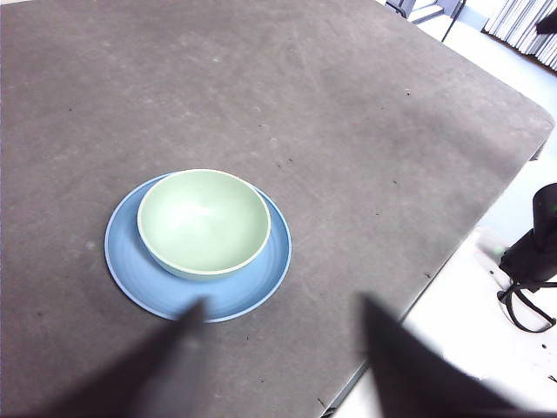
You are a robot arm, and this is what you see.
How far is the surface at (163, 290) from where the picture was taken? About 16.3 inches.
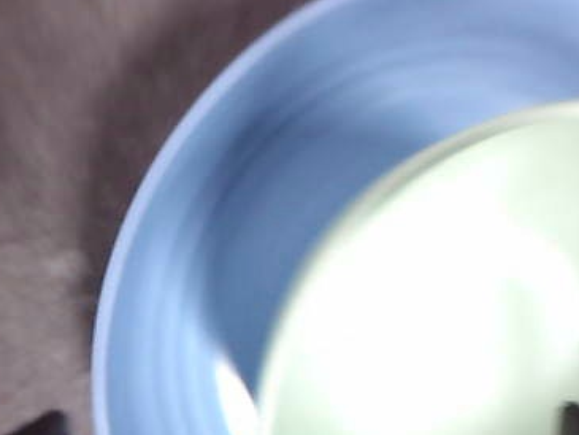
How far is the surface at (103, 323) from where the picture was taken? About 6.4 inches.
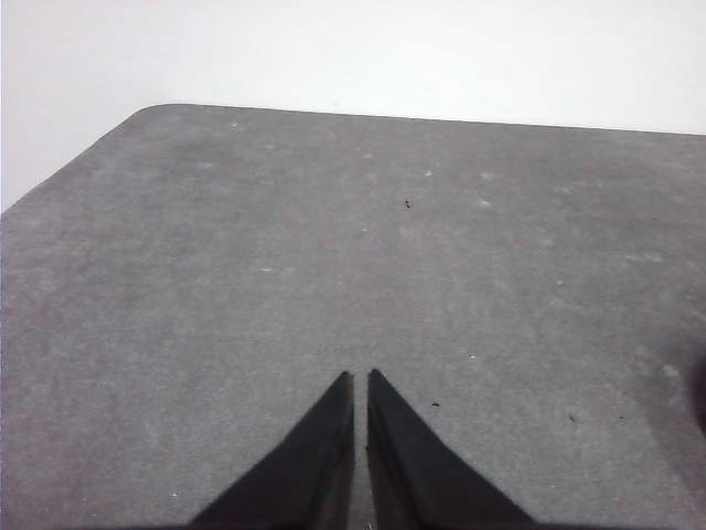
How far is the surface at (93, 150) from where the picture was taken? About 21.8 inches.
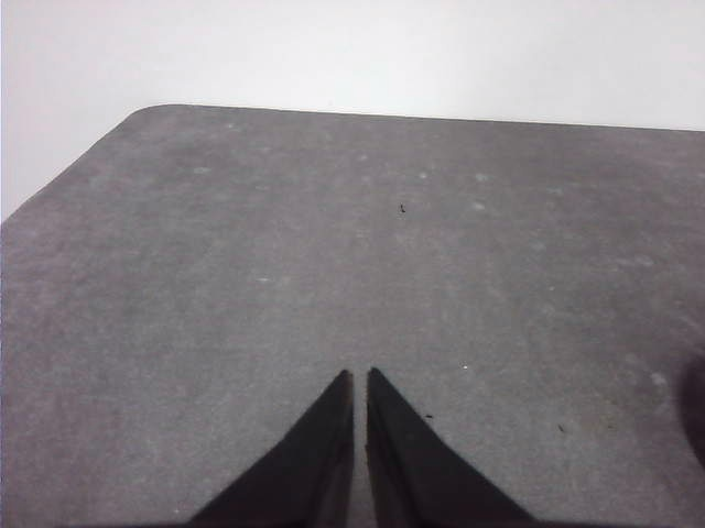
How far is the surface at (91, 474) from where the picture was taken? About 9.5 inches.
